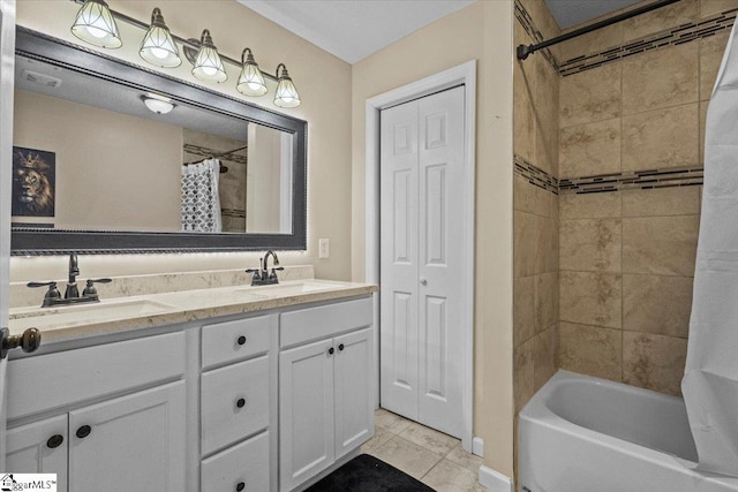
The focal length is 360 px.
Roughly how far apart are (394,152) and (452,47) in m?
0.69

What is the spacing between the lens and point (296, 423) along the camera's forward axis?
1.51 metres

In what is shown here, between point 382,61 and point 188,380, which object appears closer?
point 188,380

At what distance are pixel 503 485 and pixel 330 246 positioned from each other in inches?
63.7

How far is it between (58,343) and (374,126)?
2061 millimetres

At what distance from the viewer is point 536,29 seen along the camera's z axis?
1908mm

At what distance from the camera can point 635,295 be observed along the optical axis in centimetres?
199

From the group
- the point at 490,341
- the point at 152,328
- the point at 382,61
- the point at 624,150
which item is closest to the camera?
the point at 152,328

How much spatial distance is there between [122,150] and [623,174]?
256cm

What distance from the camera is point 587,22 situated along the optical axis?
85.6 inches

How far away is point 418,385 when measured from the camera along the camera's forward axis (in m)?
2.27

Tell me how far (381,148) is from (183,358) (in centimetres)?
181

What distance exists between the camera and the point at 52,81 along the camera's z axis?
136 centimetres

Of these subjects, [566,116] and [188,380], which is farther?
[566,116]

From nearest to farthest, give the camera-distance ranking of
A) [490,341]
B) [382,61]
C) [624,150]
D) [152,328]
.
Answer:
[152,328]
[490,341]
[624,150]
[382,61]

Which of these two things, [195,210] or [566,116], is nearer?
[195,210]

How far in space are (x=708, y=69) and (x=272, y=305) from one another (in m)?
2.39

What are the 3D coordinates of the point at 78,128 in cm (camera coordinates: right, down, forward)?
(-116, -47, 142)

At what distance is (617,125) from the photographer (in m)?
2.04

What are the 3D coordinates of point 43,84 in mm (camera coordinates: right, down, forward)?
(-1225, -607, 1336)

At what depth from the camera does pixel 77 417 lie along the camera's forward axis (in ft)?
3.17

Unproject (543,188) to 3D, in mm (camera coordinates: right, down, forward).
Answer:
(985, -325, 2002)

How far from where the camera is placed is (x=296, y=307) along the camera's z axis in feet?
5.02
